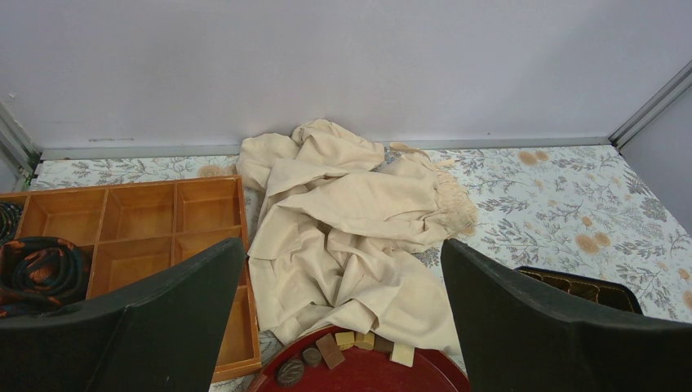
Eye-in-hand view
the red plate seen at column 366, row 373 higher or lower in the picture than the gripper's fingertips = lower
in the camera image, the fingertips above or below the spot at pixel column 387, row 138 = below
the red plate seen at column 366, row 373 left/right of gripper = right
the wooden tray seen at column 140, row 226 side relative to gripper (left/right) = left
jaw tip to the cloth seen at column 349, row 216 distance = 33.7 cm
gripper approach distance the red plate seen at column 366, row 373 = 2.7 cm
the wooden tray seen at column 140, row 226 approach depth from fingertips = 19.8 cm
